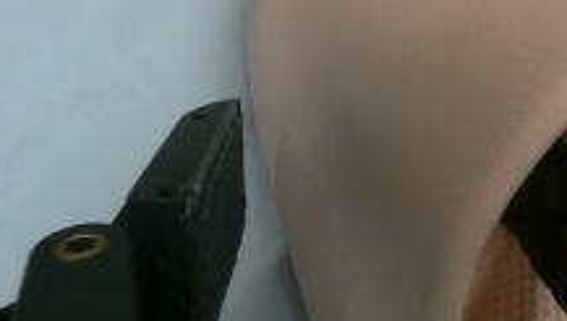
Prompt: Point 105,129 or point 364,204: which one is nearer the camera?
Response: point 364,204

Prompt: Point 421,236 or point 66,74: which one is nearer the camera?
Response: point 421,236

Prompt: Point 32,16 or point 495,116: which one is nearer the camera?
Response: point 495,116

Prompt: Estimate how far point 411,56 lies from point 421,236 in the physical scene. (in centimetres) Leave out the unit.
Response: 2.5

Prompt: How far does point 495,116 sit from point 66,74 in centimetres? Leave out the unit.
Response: 11.9

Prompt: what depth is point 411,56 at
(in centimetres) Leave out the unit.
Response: 7.6

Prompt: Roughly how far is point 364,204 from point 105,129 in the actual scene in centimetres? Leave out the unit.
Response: 8.4

